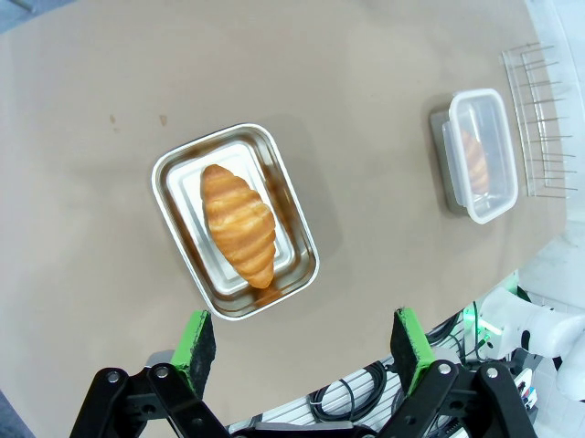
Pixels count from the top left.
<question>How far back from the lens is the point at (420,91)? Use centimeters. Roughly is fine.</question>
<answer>Approx. 43 cm</answer>
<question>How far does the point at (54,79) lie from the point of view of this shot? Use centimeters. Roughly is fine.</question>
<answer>Approx. 28 cm</answer>
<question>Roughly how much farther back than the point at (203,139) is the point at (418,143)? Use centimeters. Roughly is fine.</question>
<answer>Approx. 14 cm</answer>
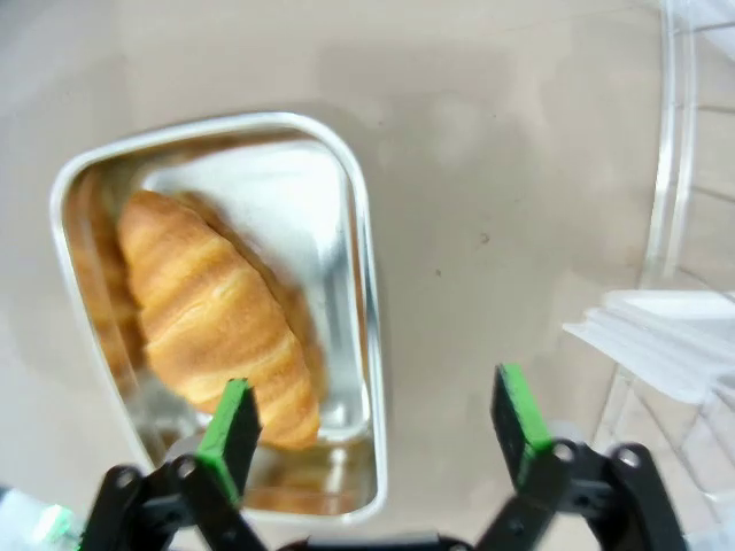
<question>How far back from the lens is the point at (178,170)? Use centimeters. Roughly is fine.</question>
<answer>Approx. 18 cm</answer>
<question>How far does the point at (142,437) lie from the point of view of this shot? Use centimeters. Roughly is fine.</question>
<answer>Approx. 18 cm</answer>
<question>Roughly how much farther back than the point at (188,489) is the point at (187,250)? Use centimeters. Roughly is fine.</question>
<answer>Approx. 8 cm</answer>
